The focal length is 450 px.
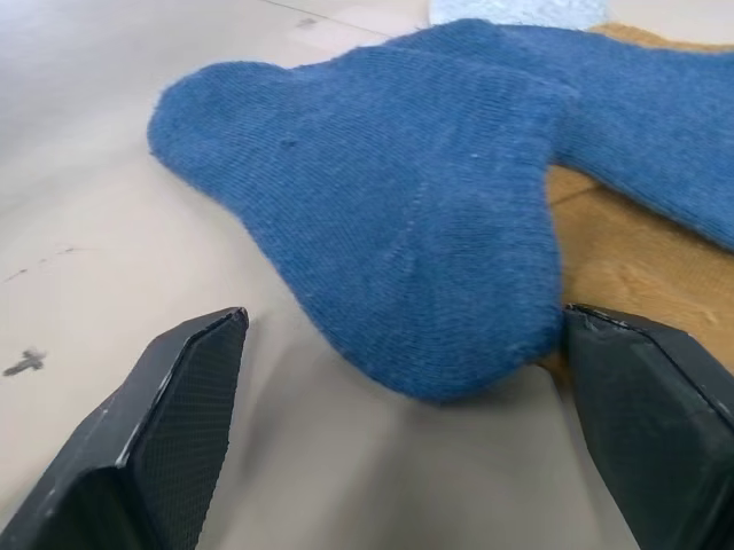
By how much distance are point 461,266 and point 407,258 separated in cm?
1.2

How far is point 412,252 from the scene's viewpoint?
4.01 inches

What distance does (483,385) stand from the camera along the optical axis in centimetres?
9.1

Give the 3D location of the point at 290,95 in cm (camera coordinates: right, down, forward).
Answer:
(-2.2, -5.7, 14.2)

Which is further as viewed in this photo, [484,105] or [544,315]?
[484,105]

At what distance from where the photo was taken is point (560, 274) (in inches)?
3.67

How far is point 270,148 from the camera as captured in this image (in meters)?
0.131

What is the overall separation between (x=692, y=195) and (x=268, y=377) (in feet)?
0.371

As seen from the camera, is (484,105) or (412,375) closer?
(412,375)

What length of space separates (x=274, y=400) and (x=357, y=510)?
29 mm

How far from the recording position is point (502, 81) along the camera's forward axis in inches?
4.94

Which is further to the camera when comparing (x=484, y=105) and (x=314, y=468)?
(x=484, y=105)

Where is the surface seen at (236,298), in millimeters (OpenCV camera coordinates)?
(-32, 6, 117)

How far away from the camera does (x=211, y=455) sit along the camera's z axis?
0.249 ft

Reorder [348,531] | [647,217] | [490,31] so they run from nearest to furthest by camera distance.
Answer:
1. [348,531]
2. [647,217]
3. [490,31]

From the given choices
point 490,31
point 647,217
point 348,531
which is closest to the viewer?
point 348,531

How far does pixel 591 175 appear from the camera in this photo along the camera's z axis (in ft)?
0.402

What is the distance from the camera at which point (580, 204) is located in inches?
4.62

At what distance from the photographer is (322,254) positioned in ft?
0.363

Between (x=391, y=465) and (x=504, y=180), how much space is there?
0.069m

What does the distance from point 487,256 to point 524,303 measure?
0.012 meters

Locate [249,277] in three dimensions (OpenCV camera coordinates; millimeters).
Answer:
(-30, 1, 122)

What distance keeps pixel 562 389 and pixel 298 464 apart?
0.187ft
